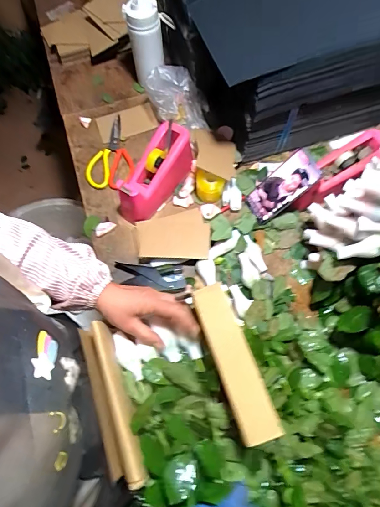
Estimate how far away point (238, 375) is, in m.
0.445
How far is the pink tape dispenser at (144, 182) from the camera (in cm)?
69.7
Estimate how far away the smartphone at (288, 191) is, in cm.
67.7
